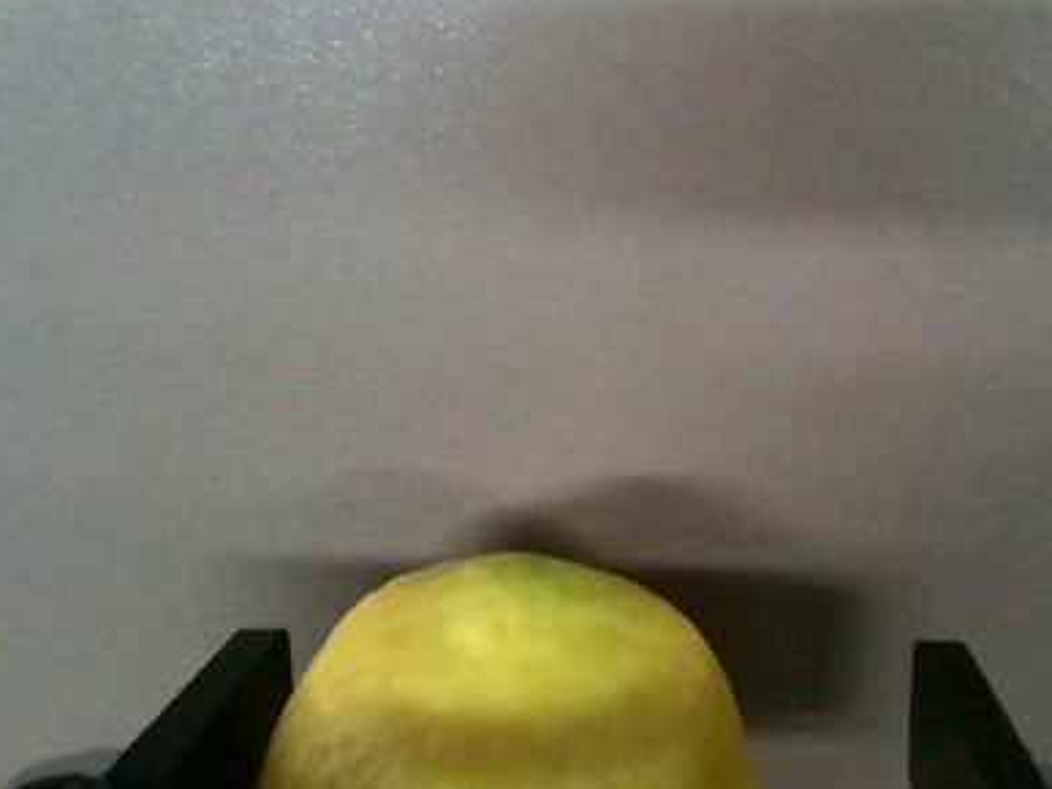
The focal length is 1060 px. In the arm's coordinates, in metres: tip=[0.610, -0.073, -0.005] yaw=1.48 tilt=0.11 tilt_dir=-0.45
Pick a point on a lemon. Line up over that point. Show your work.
Lemon: pixel (512, 754)
Spot straight below the gripper: (602, 690)
Offset right in the picture ~ -0.005 m
Offset up in the picture ~ 0.022 m, after correcting for the viewing angle (in raw pixels, the point is below the landing spot)
Picture right, in the arm's axes = (cos(yaw), sin(yaw)) = (cos(1.48), sin(1.48)) = (0.091, 0.996)
Picture up, in the arm's axes = (-sin(yaw), cos(yaw)) = (-0.996, 0.091)
Move = offset right * picture right + offset up * picture up = -0.005 * (0.091, 0.996) + 0.022 * (-0.996, 0.091) = (-0.022, -0.003) m
Target = tip + move = (0.610, -0.073) + (-0.022, -0.003) = (0.588, -0.076) m
Distance to move = sqrt((-0.022)**2 + (-0.003)**2) = 0.022 m
Lined up before moving (within 0.02 m)? 0.022 >= 0.02, so no
